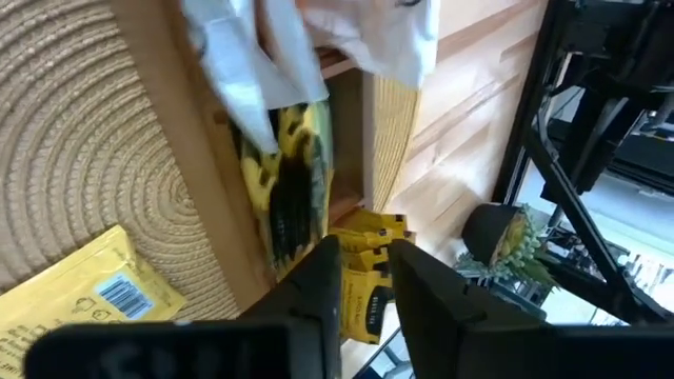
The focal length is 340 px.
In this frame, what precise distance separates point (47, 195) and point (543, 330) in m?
0.154

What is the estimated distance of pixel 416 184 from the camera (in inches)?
13.46

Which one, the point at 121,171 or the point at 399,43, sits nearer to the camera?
the point at 399,43

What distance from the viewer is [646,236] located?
3263 mm

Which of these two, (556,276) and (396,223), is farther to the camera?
(556,276)

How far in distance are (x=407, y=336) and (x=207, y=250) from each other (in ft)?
0.436

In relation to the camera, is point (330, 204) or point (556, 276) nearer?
point (330, 204)

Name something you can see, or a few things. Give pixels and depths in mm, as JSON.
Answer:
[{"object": "yellow sachet", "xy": [284, 179], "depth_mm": 99}]

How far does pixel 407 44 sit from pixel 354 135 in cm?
6.1

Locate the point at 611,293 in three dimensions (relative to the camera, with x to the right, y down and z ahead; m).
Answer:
(0.402, 0.148, 0.499)

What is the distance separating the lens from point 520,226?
0.472m

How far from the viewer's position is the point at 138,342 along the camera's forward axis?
0.036m

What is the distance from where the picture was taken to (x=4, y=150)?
0.108m

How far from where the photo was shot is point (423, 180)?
0.349 meters

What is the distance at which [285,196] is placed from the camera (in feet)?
0.332

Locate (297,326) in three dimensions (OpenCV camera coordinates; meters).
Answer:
(-0.005, 0.016, 0.041)

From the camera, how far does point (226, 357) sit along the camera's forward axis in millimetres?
37

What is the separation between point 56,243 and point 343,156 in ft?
0.406
